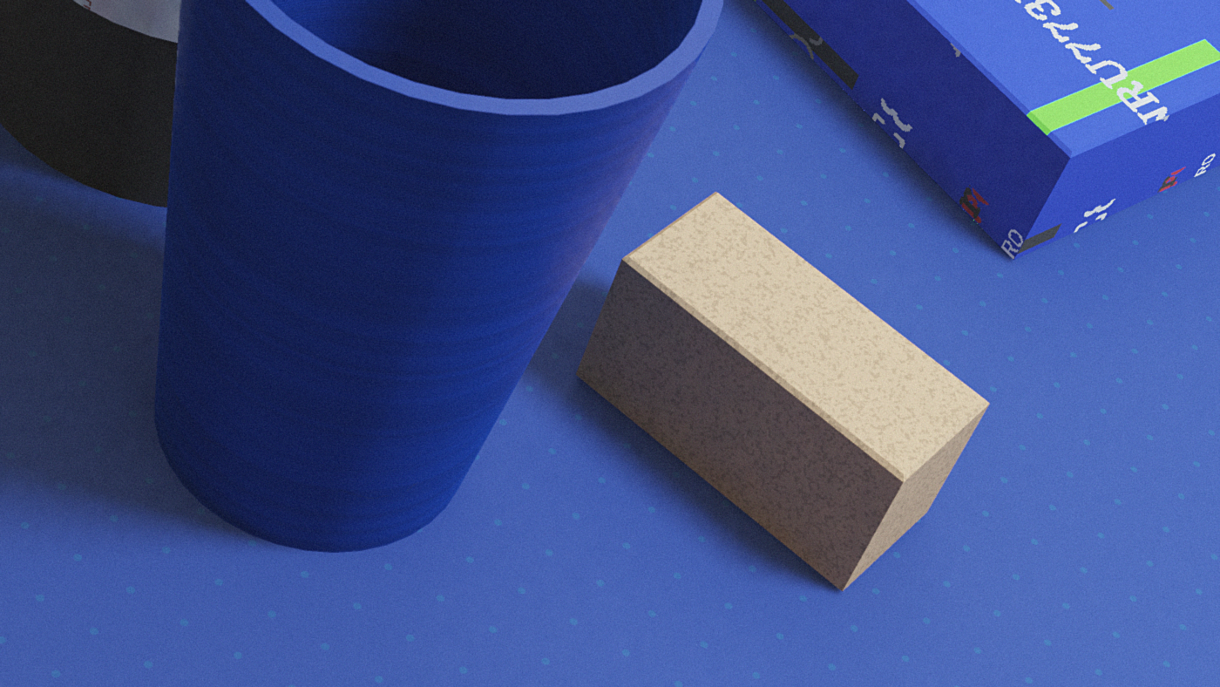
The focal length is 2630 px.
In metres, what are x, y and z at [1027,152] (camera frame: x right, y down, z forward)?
(0.083, -0.038, 0.523)

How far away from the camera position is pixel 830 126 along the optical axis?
549 millimetres

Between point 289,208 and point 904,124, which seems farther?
point 904,124

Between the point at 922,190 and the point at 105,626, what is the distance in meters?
0.207

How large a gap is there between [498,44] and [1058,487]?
144 mm

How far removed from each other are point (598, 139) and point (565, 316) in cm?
12.8

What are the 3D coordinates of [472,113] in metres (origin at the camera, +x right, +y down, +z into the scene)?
(-0.018, -0.031, 0.351)

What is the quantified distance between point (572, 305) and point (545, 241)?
0.112 m

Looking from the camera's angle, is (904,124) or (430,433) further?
(904,124)

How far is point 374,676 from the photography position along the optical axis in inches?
16.73

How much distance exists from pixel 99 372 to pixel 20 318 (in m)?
0.017

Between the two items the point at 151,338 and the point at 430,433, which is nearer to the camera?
the point at 430,433

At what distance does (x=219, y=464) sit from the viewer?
0.428m

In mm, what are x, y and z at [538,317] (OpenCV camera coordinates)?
(-11, -4, 406)

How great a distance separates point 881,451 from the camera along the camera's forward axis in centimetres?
44.4

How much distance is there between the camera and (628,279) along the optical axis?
18.12 inches

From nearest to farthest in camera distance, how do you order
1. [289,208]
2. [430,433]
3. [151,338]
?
[289,208] < [430,433] < [151,338]

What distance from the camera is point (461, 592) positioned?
44.1 cm

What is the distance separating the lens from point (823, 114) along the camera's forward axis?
21.71 inches

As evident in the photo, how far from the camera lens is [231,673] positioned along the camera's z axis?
418mm

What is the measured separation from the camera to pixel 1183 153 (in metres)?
0.555

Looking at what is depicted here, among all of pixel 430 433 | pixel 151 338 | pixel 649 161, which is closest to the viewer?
pixel 430 433
